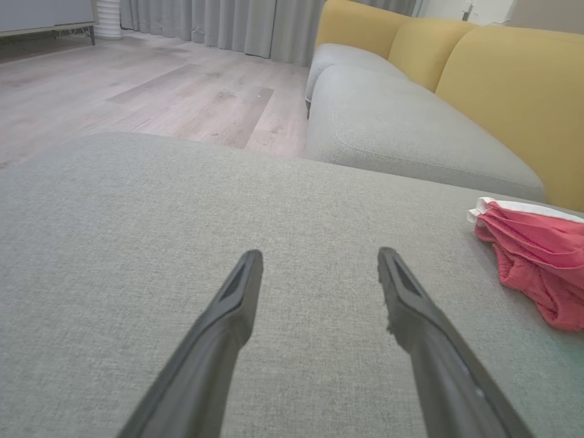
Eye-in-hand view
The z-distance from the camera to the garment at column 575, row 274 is 20.6 centimetres.
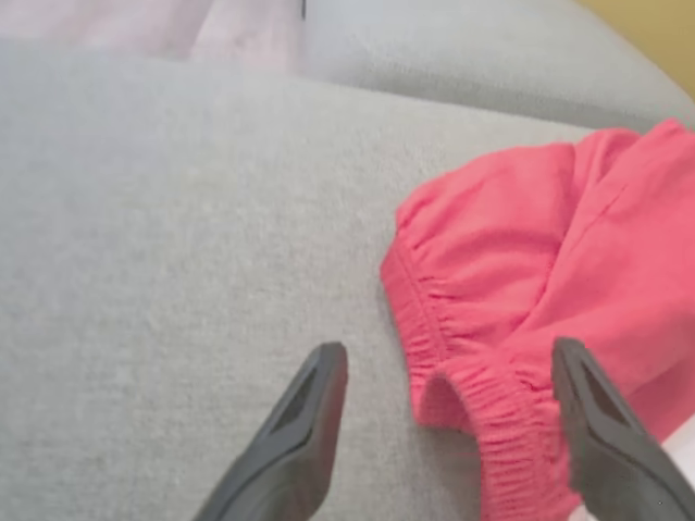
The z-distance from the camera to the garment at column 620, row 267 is 20.7 centimetres.
